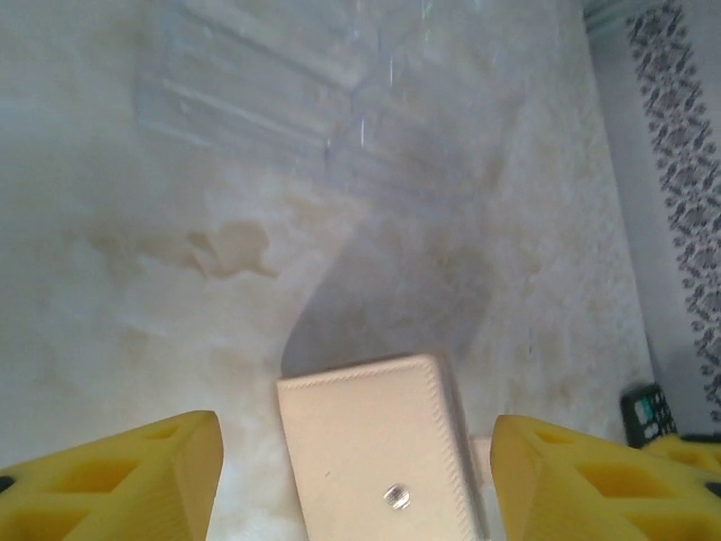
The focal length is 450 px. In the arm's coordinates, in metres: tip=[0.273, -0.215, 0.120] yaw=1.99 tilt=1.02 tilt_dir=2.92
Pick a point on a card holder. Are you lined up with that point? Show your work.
Card holder: pixel (376, 436)
Spot straight below the gripper: (164, 423)
Offset right in the picture ≈ 0.064 m
Offset up in the picture ≈ -0.004 m
Picture right, in the arm's axes = (cos(yaw), sin(yaw)) = (cos(1.99), sin(1.99)) = (-0.407, 0.913)
Picture up, in the arm's axes = (-sin(yaw), cos(yaw)) = (-0.913, -0.407)
Move = offset right · picture right + offset up · picture up = 0.064 · (-0.407, 0.913) + (-0.004) · (-0.913, -0.407) = (-0.022, 0.060) m
Goal = tip + move = (0.273, -0.215) + (-0.022, 0.060) = (0.251, -0.155) m
Distance to move = √((-0.022)² + 0.060²) = 0.064 m
Lined up (within 0.02 m)? 0.064 ≥ 0.02, so no
